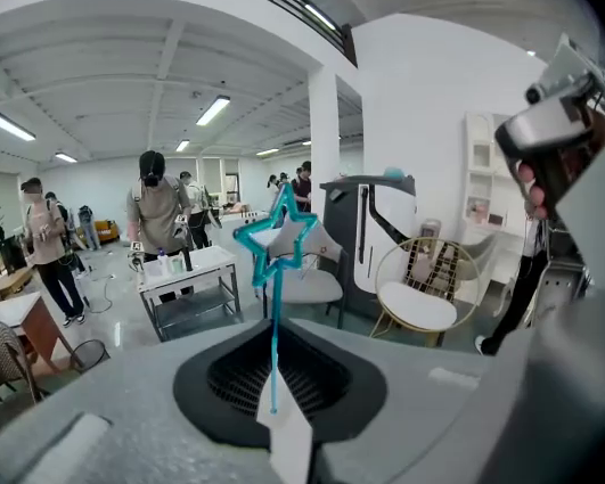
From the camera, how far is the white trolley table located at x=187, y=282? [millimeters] Approx. 950 millimeters.
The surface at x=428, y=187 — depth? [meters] Approx. 1.941 meters.
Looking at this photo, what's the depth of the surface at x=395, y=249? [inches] Approx. 43.3 inches.
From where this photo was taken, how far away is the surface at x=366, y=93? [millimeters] Approx. 2040 millimeters.
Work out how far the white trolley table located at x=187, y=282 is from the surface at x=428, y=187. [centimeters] Approx. 272.9 centimeters.
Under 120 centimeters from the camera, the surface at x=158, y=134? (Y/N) N.
